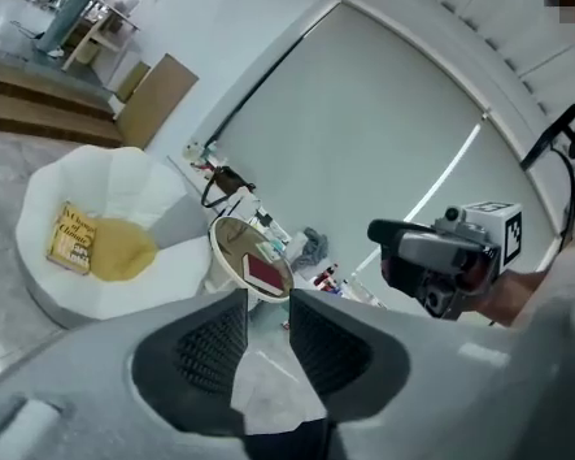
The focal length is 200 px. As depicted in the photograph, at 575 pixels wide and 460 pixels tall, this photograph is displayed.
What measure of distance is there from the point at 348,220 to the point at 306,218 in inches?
13.20

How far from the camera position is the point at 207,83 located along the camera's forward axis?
51.85 inches

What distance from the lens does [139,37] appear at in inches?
49.77

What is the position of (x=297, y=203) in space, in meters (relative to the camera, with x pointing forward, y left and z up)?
(1.595, -0.086, 0.217)

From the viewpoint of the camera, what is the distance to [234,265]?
35.19 inches

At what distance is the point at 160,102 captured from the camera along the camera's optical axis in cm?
138.5

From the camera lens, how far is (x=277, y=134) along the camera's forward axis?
1.523 meters

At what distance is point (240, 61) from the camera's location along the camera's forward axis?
1244 millimetres

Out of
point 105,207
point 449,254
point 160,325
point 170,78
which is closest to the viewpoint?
point 160,325

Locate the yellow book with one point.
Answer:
(72, 238)

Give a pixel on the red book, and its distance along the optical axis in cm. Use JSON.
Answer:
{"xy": [269, 274], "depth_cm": 101.8}

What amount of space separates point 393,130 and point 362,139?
0.906ft

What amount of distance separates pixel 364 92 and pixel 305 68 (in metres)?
0.568

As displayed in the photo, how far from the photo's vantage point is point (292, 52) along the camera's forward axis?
1.354 metres

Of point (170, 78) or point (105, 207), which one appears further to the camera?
point (170, 78)

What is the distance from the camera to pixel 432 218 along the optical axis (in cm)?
142.4

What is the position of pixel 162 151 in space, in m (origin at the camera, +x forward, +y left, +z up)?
(1.473, 1.127, 0.676)

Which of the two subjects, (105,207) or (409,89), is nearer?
(105,207)

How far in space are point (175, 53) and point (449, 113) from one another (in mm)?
2654
